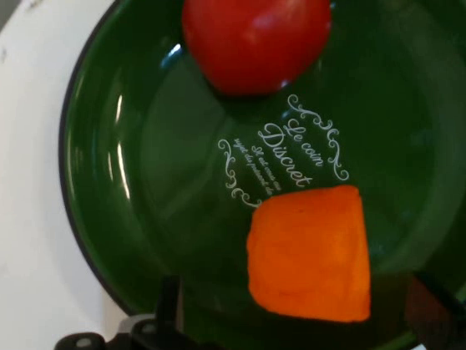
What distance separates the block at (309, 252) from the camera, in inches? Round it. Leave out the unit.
8
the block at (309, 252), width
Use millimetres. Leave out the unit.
50
